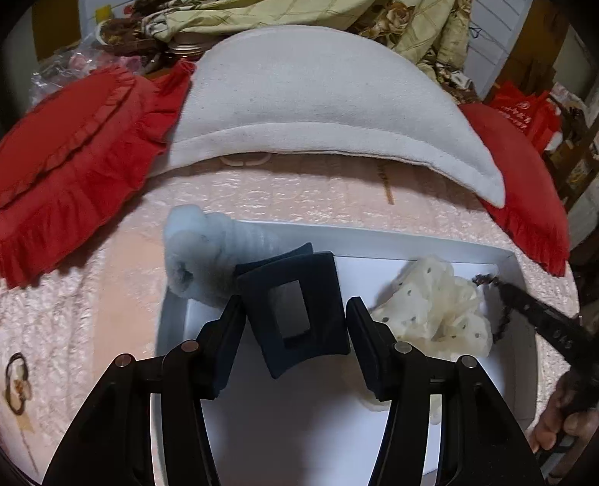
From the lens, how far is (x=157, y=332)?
0.104 metres

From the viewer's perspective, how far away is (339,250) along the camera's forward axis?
176 mm

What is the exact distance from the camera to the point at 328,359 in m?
0.143

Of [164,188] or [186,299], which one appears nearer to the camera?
[186,299]

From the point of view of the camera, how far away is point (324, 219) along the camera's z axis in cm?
19.8

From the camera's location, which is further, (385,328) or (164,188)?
(164,188)

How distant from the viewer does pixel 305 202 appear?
0.670 feet

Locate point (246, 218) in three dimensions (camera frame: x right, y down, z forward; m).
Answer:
(-0.042, -0.019, 0.186)

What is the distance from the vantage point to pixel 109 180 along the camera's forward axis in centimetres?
12.8

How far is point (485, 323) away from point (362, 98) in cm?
20.3

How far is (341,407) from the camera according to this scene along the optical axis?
0.128m

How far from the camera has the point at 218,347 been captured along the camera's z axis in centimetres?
7.5

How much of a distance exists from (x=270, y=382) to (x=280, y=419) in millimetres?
27

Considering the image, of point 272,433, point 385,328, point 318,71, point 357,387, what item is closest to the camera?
point 385,328

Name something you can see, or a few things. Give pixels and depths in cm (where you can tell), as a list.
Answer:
- cream dotted scrunchie (436, 306): 14.2 cm
- white pillow (317, 103): 16.3 cm
- red bag (520, 111)
- white tray (505, 260)
- pale blue fuzzy scrunchie (198, 256): 10.7 cm

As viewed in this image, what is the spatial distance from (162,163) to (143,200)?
0.035 m

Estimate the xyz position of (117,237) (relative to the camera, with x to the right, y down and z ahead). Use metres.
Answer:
(-0.140, -0.005, 0.143)

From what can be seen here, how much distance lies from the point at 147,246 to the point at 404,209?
0.773 feet
